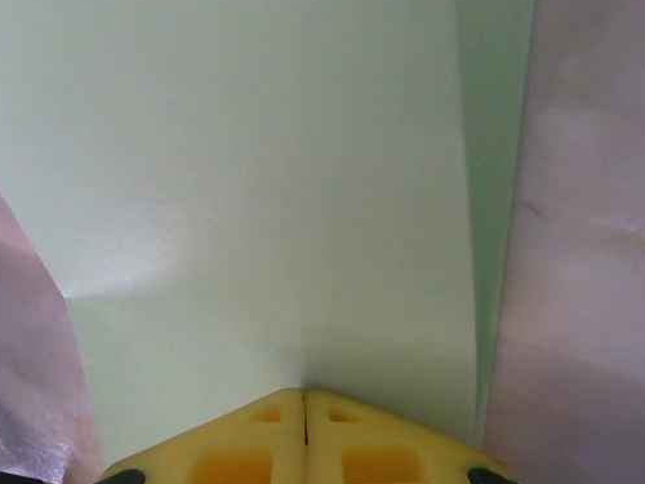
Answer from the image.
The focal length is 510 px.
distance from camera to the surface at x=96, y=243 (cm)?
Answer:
The range from the camera to the surface at x=96, y=243 is 11.5 cm.
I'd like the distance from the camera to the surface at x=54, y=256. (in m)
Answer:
In camera coordinates, the surface at x=54, y=256 has a depth of 0.126 m.
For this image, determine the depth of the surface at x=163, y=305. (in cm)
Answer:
Looking through the camera, the surface at x=163, y=305 is about 10.9 cm away.
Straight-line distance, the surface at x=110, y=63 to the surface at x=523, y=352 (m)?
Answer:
The distance from the surface at x=110, y=63 to the surface at x=523, y=352 is 0.089 m.
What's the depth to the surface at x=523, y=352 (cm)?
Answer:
The range from the camera to the surface at x=523, y=352 is 7.1 cm.
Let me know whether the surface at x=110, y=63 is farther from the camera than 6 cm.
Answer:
Yes.
